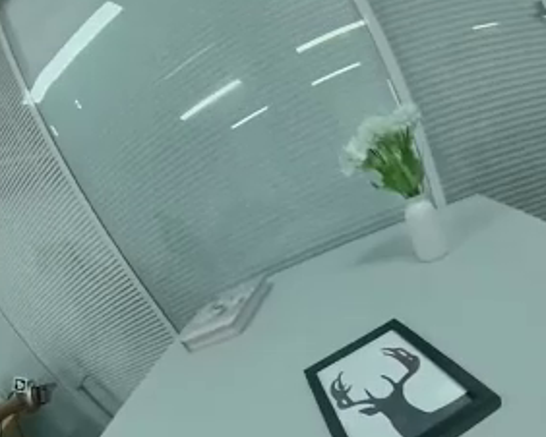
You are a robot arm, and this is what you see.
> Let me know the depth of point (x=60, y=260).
114.8 cm.
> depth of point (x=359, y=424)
22.9 cm.
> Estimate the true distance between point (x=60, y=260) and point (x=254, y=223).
87.9 cm.
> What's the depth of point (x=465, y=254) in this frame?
46.5 cm.
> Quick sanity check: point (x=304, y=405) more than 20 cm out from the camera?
Yes.
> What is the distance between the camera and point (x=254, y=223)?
95.0 cm.
